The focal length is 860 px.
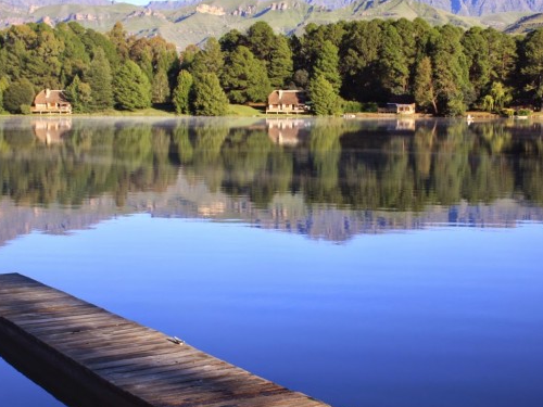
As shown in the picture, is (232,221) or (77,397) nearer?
(77,397)

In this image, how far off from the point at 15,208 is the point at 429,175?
56.3 feet

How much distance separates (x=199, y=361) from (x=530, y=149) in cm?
4612

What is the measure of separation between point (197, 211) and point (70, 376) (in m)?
15.4

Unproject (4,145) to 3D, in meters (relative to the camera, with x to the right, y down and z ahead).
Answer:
(-15.94, -3.45, 52.58)

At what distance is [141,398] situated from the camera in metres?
8.64

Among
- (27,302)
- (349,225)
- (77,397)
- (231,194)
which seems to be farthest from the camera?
(231,194)

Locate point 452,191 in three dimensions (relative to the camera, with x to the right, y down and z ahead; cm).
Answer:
(641, -42, 3041)

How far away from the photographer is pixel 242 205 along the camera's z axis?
1042 inches

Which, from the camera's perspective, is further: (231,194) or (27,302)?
(231,194)

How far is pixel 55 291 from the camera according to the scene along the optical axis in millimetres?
13781

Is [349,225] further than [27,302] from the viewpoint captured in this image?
Yes

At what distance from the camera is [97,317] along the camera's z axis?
12.0 metres

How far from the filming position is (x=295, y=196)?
28.3 meters

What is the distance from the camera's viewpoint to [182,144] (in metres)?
55.0

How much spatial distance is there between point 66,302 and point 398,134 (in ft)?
197

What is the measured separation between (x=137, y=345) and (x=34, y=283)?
14.5ft

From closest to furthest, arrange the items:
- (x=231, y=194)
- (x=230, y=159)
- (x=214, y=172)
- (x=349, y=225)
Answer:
(x=349, y=225)
(x=231, y=194)
(x=214, y=172)
(x=230, y=159)

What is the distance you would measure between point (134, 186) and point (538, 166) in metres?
19.5

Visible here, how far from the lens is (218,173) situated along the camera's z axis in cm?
3607

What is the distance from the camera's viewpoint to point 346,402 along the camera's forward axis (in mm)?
9596

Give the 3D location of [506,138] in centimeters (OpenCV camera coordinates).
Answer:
(1786, -495, 6489)

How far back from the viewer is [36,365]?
11.1m
